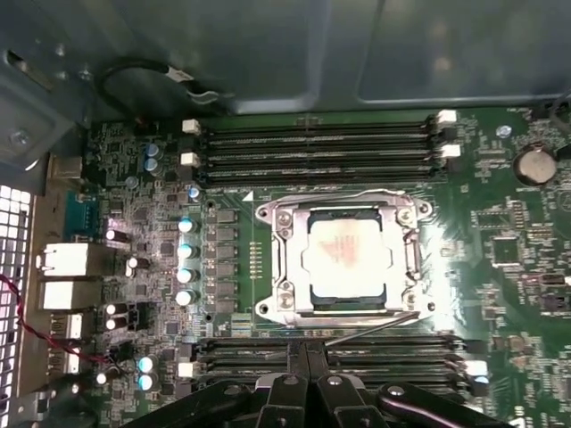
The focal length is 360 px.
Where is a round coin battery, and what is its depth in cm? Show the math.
Location: (533, 164)
Edge pixels: (521, 182), (549, 149)
Size in the image = √((549 − 521)² + (182 − 149)²) = 43 px
Physical size ≈ 2.5 cm
Depth = focal length × physical size ÷ size in the image = 360 × 2.5 ÷ 43 = 20.9 cm
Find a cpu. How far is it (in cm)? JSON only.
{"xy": [346, 258], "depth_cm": 19.9}
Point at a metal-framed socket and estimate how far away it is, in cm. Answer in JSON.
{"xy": [284, 267], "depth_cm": 20.2}
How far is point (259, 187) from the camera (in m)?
0.22
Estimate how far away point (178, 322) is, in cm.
20.5
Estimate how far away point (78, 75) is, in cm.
17.2
